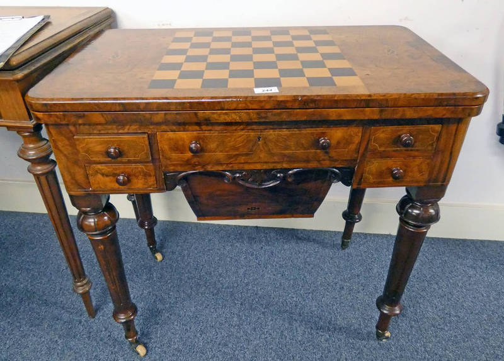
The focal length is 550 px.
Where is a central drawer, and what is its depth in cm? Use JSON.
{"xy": [257, 147], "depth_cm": 92.6}
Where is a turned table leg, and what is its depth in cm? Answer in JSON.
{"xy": [55, 205], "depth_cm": 109.4}
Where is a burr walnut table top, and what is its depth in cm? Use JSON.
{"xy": [256, 67], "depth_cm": 98.1}
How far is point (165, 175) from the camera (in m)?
0.961
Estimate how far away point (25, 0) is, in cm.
127.9
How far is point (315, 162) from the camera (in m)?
0.950
